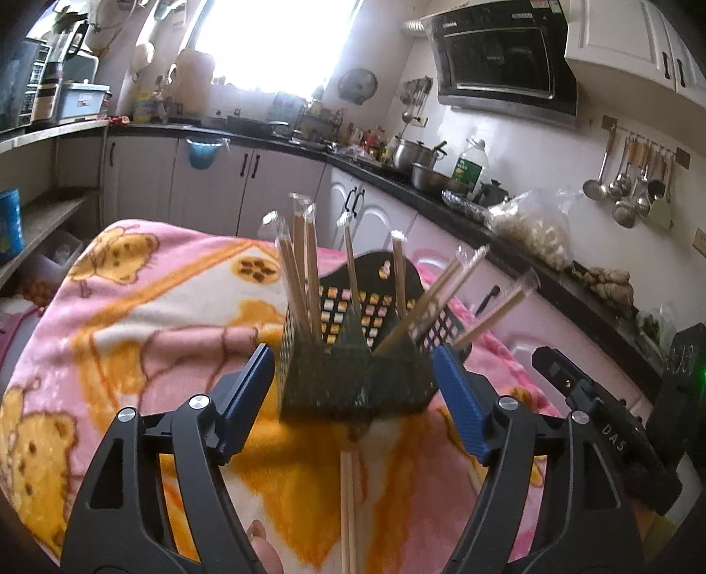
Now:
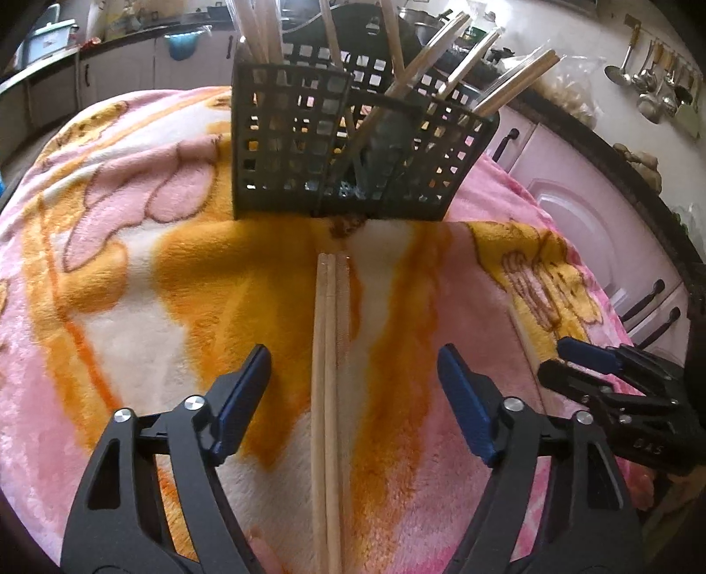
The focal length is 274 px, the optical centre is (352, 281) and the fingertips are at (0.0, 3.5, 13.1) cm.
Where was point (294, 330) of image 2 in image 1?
[329, 500]
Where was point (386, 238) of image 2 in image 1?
[383, 436]
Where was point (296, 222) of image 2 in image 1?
[324, 428]
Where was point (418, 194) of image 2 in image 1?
[408, 399]
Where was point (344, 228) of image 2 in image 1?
[357, 434]
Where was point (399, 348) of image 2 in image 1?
[389, 506]
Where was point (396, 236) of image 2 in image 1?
[390, 434]
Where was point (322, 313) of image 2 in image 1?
[345, 490]
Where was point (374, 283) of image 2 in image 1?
[375, 467]
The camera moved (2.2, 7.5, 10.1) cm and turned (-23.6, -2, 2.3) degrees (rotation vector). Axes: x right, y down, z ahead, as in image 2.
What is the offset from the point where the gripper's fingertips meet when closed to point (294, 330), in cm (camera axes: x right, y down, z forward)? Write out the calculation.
Match in image 1: (329, 500)
Lens distortion: too large to triangulate
Depth by eye ≈ 13.5 cm
Right of the camera = (x - centre x) * depth / focal length = (294 - 352) * 13.5 / 274 = -2.9 cm
Down from the camera = (y - centre y) * depth / focal length = (330 - 281) * 13.5 / 274 = 2.4 cm
Offset = (right, down, depth) - fingertips = (-2.9, 2.4, 13.5) - (0.0, 3.5, 13.1) = (-2.9, -1.1, 0.4) cm
Would the fingertips close on that exact spot? maybe
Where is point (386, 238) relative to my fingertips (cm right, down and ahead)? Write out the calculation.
Match in image 1: (383, 436)
Lens distortion: too large to triangulate
Depth by eye ≈ 18.7 cm
Right of the camera = (x - centre x) * depth / focal length = (386 - 352) * 18.7 / 274 = 2.3 cm
Down from the camera = (y - centre y) * depth / focal length = (238 - 281) * 18.7 / 274 = -2.9 cm
Offset = (right, down, depth) - fingertips = (2.3, -2.9, 18.7) - (0.0, 3.5, 13.1) = (2.3, -6.4, 5.6) cm
Would the fingertips close on that exact spot? no
